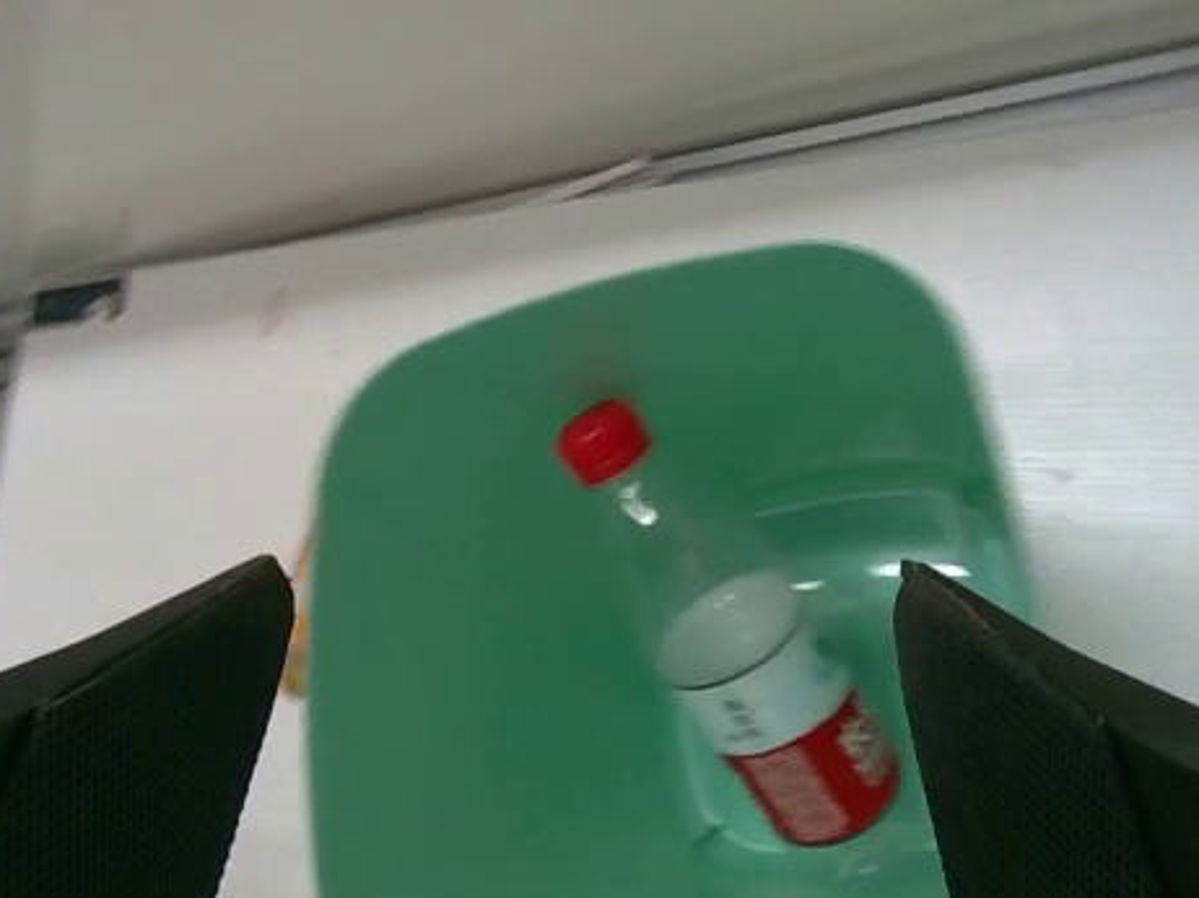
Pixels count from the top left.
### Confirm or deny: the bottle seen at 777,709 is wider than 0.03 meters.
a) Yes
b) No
a

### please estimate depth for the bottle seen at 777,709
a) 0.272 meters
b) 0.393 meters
b

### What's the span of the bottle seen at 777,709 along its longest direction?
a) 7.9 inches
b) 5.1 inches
a

